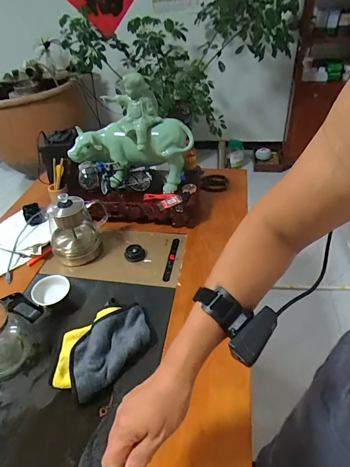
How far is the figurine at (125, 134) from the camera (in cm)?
87.4
